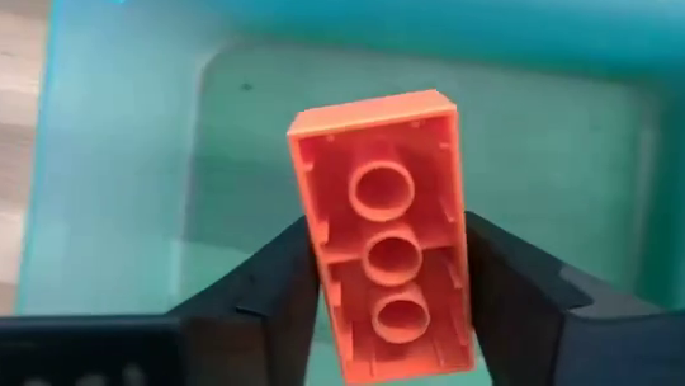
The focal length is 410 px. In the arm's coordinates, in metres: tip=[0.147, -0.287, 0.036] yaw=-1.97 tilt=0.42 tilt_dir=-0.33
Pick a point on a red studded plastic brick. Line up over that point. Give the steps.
Red studded plastic brick: at (383, 234)
Going straight down, the gripper lands at: (393, 228)
Offset right in the picture ≈ -0.004 m
Offset up in the picture ≈ 0.002 m
Picture right, in the arm's axes = (cos(yaw), sin(yaw)) = (cos(-1.97), sin(-1.97)) = (-0.389, -0.921)
Picture up, in the arm's axes = (-sin(yaw), cos(yaw)) = (0.921, -0.389)
Move = offset right · picture right + offset up · picture up = -0.004 · (-0.389, -0.921) + 0.002 · (0.921, -0.389) = (0.003, 0.003) m
Target = tip + move = (0.147, -0.287) + (0.003, 0.003) = (0.150, -0.284) m
Length of the move = √(0.003² + 0.003²) = 0.004 m
Lined up already (within 0.02 m)? 0.004 < 0.02, so yes
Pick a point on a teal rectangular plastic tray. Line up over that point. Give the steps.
Teal rectangular plastic tray: at (599, 57)
Going straight down, the gripper lands at: (393, 228)
Offset right in the picture ≈ 0.072 m
Offset up in the picture ≈ 0.055 m
Picture right, in the arm's axes = (cos(yaw), sin(yaw)) = (cos(-1.97), sin(-1.97)) = (-0.389, -0.921)
Picture up, in the arm's axes = (-sin(yaw), cos(yaw)) = (0.921, -0.389)
Move = offset right · picture right + offset up · picture up = 0.072 · (-0.389, -0.921) + 0.055 · (0.921, -0.389) = (0.023, -0.088) m
Target = tip + move = (0.147, -0.287) + (0.023, -0.088) = (0.170, -0.375) m
Length of the move = √(0.023² + (-0.088)²) = 0.091 m
Lined up already (within 0.02 m)? 0.091 ≥ 0.02, so no
